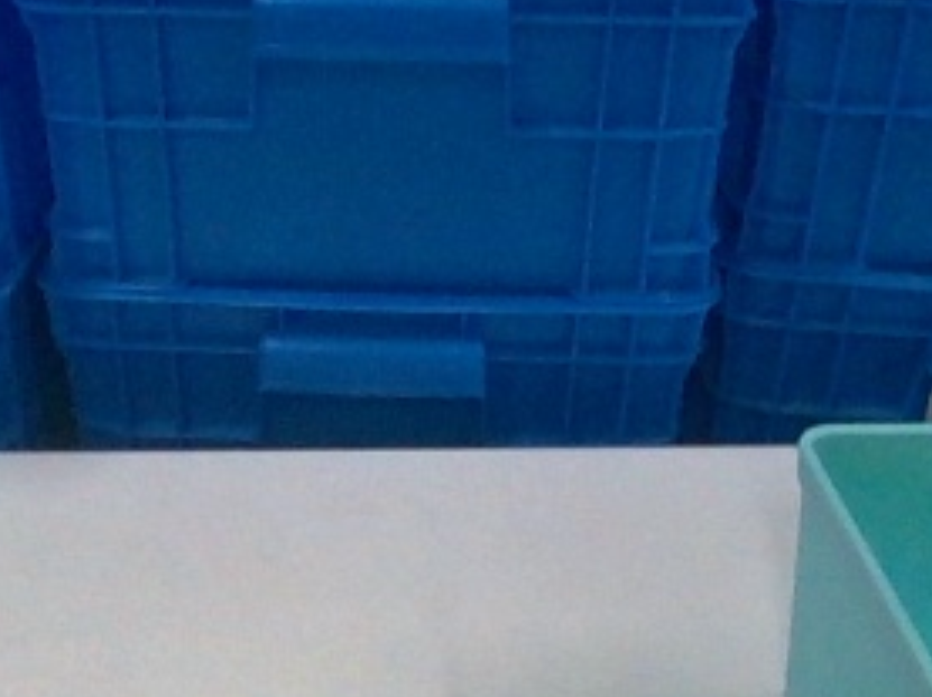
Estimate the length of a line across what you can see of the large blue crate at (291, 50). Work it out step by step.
True size ~ 29.0 cm
Opposite edges: (38, 50), (735, 50)
Apparent size = 735 - 38 = 697 px
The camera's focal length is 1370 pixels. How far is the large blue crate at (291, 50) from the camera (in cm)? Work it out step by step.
Distance = focal length * true size / apparent size = 1370 * 29.0 / 697 = 57.0 cm
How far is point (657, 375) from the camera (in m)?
0.64
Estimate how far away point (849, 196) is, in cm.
63.3
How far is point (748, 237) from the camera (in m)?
0.65
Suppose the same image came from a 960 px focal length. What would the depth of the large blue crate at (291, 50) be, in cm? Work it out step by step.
Distance = focal length * true size / apparent size = 960 * 29.0 / 697 = 39.9 cm
